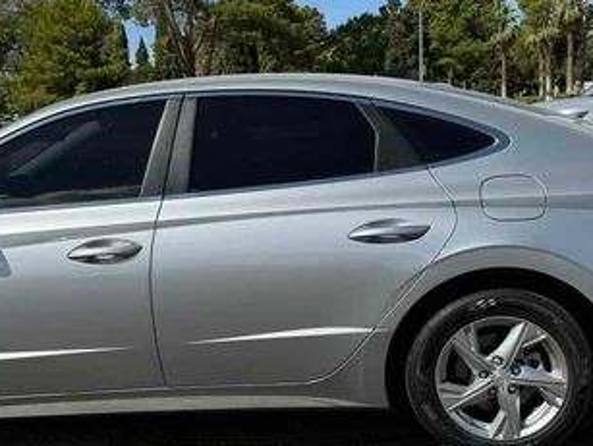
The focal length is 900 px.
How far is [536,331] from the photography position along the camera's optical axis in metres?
3.60

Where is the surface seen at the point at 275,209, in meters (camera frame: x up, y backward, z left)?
(0.05, -3.53, 0.09)

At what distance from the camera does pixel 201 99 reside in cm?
374

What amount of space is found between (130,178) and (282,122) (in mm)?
665

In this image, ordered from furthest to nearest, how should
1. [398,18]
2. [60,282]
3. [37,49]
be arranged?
[398,18] → [37,49] → [60,282]

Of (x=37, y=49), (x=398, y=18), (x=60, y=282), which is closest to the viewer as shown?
(x=60, y=282)

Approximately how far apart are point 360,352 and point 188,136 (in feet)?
3.60

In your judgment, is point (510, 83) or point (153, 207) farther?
point (510, 83)

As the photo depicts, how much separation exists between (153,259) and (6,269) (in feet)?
1.92

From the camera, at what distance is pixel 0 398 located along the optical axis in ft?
11.7

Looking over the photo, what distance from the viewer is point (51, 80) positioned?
155 feet

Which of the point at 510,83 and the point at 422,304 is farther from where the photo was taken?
the point at 510,83

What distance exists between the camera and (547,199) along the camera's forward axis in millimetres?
3610

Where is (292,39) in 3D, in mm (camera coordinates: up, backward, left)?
(8391, -41358, 203)

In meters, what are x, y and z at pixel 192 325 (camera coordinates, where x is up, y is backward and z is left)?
(-0.40, -3.49, 0.41)

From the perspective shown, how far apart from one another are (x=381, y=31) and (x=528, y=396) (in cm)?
7182

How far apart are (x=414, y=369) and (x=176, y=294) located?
964 mm

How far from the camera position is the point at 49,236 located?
3.47 m

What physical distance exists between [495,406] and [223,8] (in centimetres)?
3795

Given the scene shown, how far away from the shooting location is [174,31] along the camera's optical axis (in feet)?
136

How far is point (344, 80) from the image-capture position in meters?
3.86

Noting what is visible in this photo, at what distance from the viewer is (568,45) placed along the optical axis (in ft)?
204

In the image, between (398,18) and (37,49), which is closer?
(37,49)
